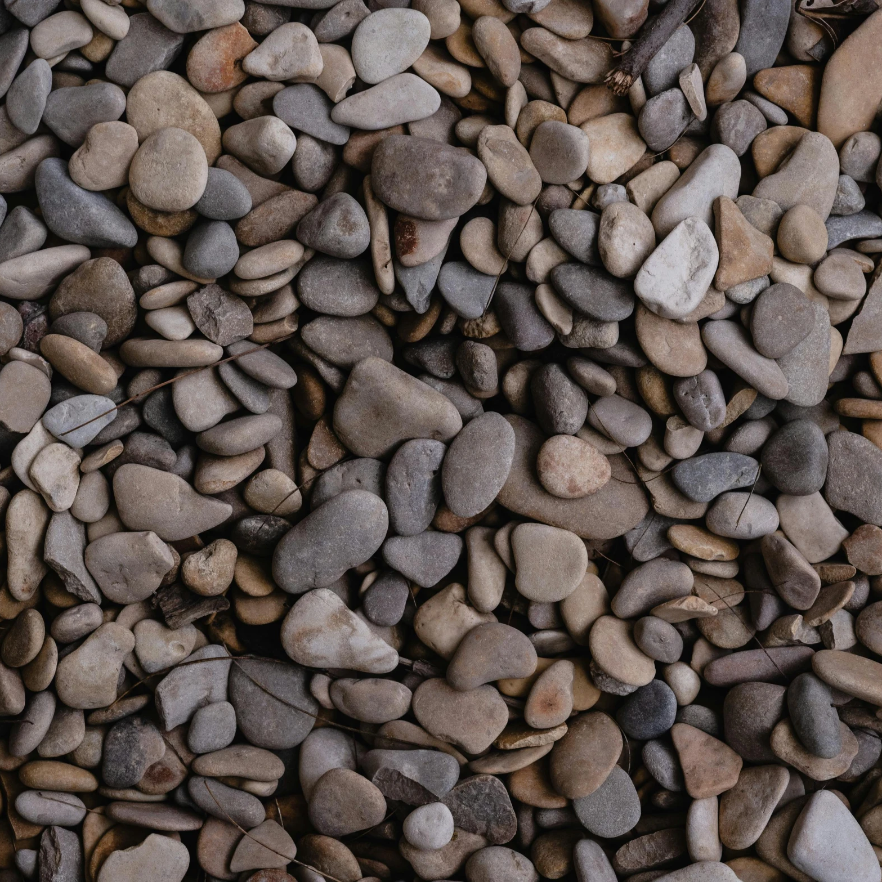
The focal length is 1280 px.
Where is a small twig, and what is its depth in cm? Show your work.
Pixel: (166, 384)
Edge pixels: (58, 434), (291, 334)
Size in the image = sqrt((291 - 58)**2 + (434 - 334)**2) = 254 px
True size ~ 9.4 cm
Distance from the camera = focal length * true size / size in the image = 1280 * 9.4 / 254 = 47.4 cm
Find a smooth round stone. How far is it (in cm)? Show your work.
Pixel: (425, 177)
Edge pixels: (371, 165), (481, 189)
Size in the image = sqrt((481 - 371)**2 + (189 - 165)**2) = 113 px
True size ~ 4.0 cm
Distance from the camera = focal length * true size / size in the image = 1280 * 4.0 / 113 = 45.3 cm
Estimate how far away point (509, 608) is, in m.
0.50
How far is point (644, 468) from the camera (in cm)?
48.6
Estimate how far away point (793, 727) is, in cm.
47.1
